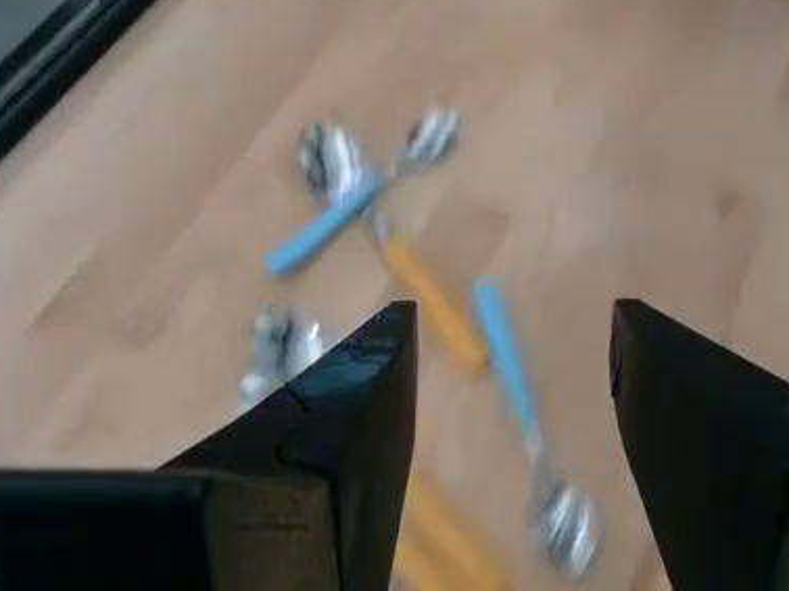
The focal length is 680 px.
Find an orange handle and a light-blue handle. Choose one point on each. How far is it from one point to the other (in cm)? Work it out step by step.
Orange handle: at (441, 310), depth: about 39.5 cm
Light-blue handle: at (320, 232), depth: about 42.3 cm
Gap across the image: about 8.8 cm
Depth gap = 42.3 - 39.5 = 2.8 cm
Total distance = sqrt(gap across the image^2 + depth gap^2) = sqrt(8.8^2 + 2.8^2) = 9.2 cm
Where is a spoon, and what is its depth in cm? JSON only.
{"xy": [566, 510], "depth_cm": 34.3}
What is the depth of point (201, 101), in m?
0.493
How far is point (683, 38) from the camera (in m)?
0.486
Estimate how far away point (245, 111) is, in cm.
48.4
